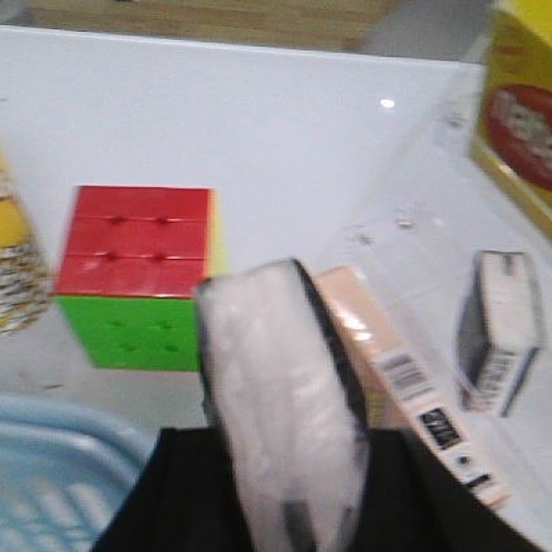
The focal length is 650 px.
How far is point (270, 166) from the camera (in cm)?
55.8
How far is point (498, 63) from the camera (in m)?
0.298
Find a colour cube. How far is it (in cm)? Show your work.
Pixel: (142, 244)
Edges: (133, 367), (141, 187)
Apparent span = √((141 − 133)² + (367 − 187)²) = 180 px
Real span ≈ 11.9 cm
Depth = focal length × real span / apparent span = 650 × 11.9 / 180 = 43.0 cm
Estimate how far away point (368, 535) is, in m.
0.088
